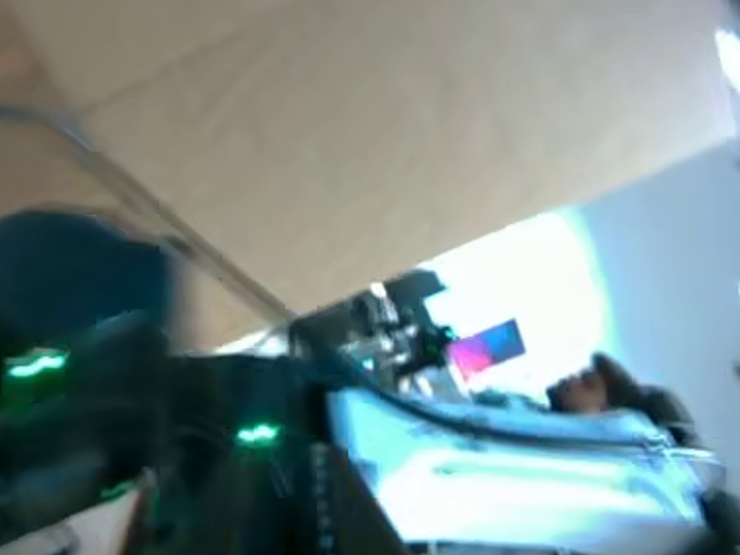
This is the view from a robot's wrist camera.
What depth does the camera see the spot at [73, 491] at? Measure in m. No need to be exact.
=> 0.21 m
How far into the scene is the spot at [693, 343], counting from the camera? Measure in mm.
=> 3793 mm
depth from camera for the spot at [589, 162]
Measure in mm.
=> 890 mm
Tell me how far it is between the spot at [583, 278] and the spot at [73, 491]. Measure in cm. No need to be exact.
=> 352 cm
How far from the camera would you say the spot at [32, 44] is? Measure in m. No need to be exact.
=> 0.75 m
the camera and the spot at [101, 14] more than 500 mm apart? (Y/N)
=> Y
